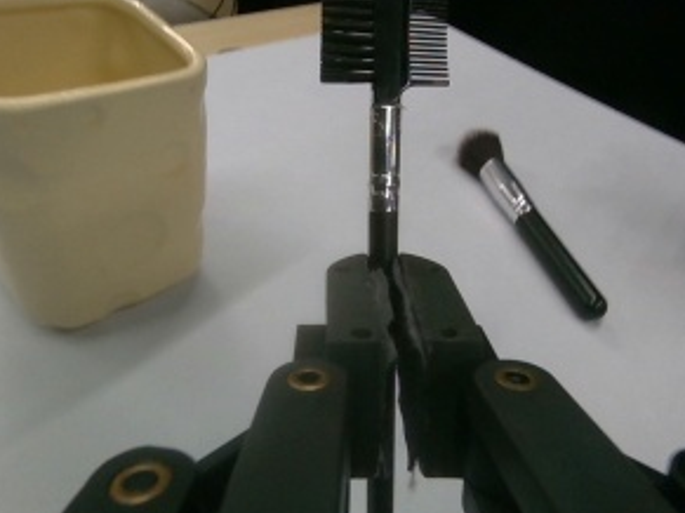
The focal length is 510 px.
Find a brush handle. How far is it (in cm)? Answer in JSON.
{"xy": [582, 295], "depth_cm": 28.0}
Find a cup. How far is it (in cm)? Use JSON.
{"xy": [62, 78], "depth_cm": 21.5}
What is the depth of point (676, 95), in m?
0.766
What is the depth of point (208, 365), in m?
0.219
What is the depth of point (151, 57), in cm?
20.4
